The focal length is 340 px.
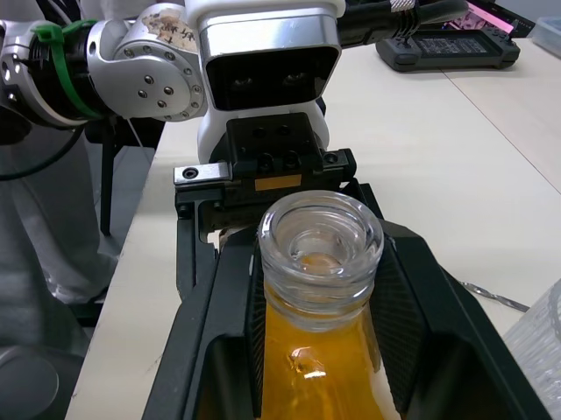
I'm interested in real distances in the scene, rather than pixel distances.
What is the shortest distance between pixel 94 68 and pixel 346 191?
15.7cm

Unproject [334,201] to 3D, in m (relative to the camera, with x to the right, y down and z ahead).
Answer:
(0.014, -0.001, 0.091)

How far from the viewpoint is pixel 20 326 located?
2.105 feet

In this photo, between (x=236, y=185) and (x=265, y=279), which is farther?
(x=236, y=185)

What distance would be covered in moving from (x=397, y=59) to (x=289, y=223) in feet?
1.559

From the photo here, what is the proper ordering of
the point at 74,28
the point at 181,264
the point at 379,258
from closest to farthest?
the point at 379,258
the point at 181,264
the point at 74,28

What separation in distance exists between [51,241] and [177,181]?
2.641 feet

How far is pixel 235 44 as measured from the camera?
0.092 m

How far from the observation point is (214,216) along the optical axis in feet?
0.435

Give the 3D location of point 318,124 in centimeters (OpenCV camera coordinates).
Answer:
(1.6, -3.5, 14.9)

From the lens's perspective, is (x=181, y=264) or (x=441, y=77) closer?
(x=181, y=264)

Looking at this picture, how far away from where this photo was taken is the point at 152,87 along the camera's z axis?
19.9 centimetres

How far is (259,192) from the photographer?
0.427ft

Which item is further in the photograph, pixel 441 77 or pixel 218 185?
pixel 441 77

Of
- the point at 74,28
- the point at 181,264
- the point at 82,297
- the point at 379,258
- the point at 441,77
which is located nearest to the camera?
the point at 379,258

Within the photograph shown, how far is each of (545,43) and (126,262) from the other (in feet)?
2.356

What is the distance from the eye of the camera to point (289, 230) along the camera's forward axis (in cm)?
8.9

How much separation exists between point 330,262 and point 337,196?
0.018 metres

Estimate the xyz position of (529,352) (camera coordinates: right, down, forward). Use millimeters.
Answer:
(100, 59, 139)

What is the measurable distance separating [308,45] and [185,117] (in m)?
0.146

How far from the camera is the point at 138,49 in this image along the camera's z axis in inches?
7.32

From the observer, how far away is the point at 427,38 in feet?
1.719

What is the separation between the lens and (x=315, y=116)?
0.144 metres
